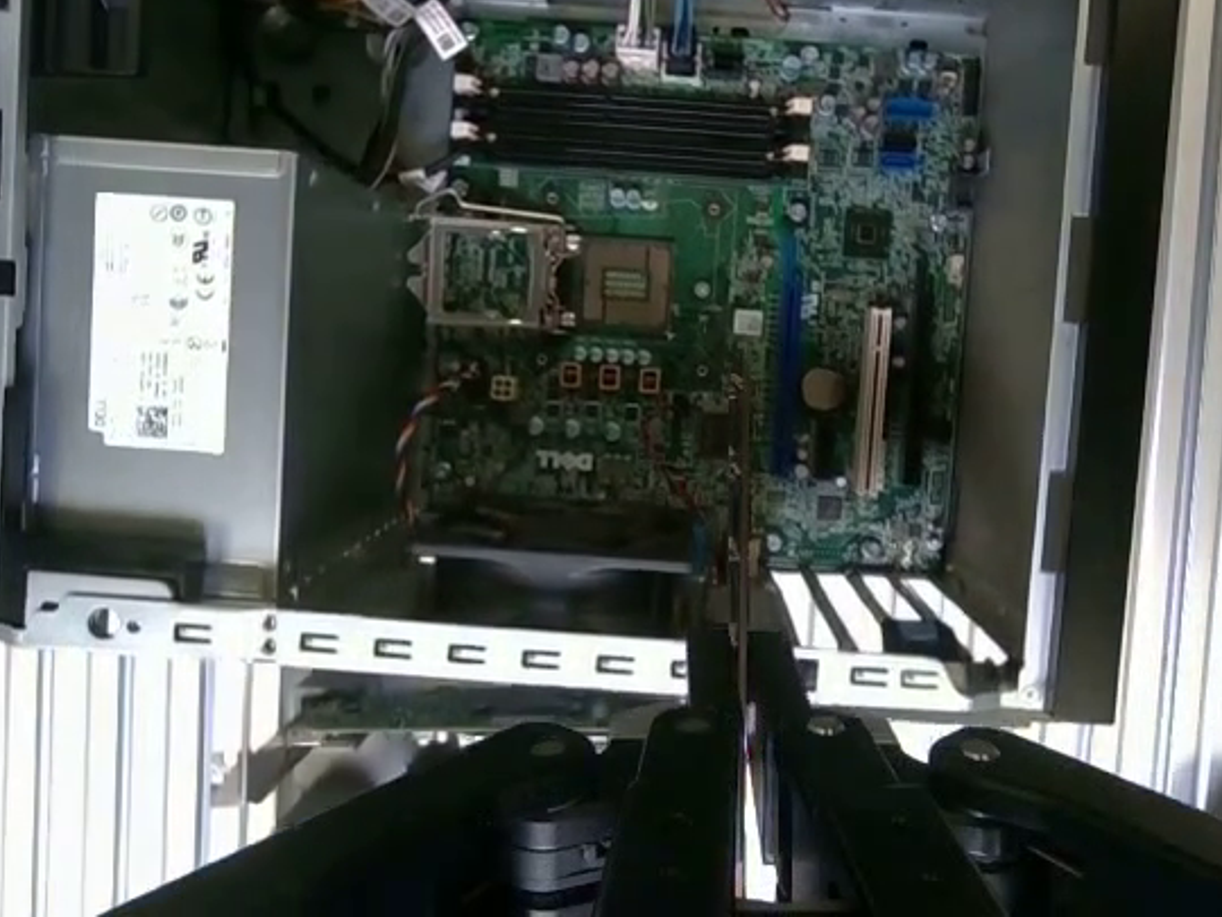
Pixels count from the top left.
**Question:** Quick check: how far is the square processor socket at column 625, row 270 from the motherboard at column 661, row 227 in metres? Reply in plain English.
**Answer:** The actual distance between the square processor socket at column 625, row 270 and the motherboard at column 661, row 227 is close to 0.026 meters.

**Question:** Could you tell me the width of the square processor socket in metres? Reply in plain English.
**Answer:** Edge to edge, the square processor socket spans 0.040 meters.

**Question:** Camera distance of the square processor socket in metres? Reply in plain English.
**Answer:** Along the camera's viewing axis, the square processor socket is 0.415 meters out.

